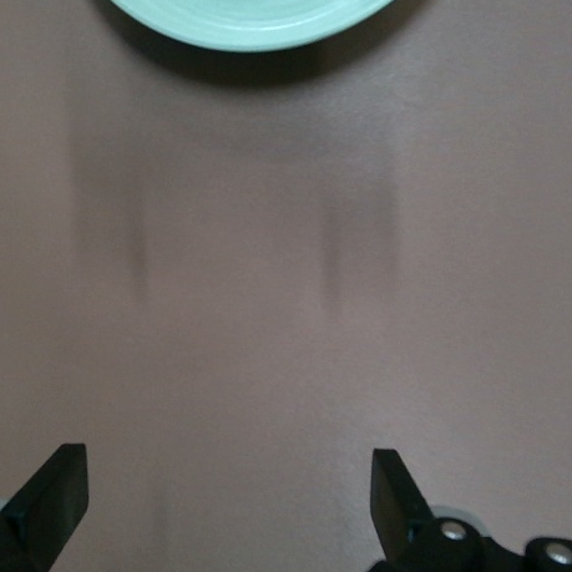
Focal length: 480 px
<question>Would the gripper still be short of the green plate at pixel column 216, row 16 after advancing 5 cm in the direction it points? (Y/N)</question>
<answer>Y</answer>
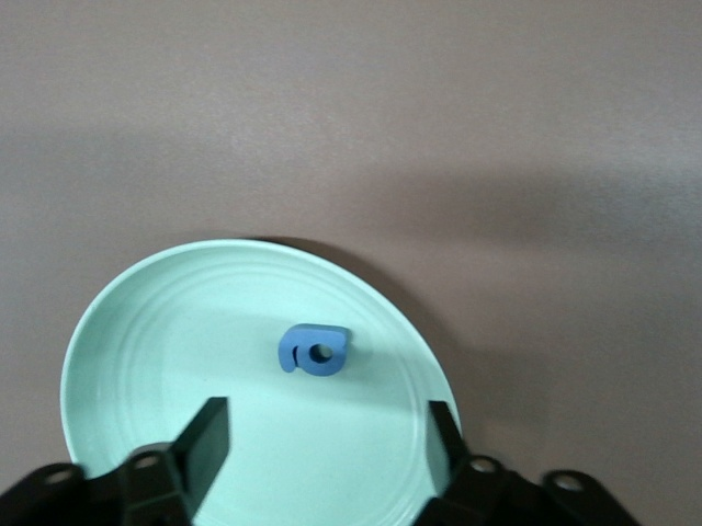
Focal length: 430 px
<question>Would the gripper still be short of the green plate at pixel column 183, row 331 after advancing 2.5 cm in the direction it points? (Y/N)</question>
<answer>Y</answer>
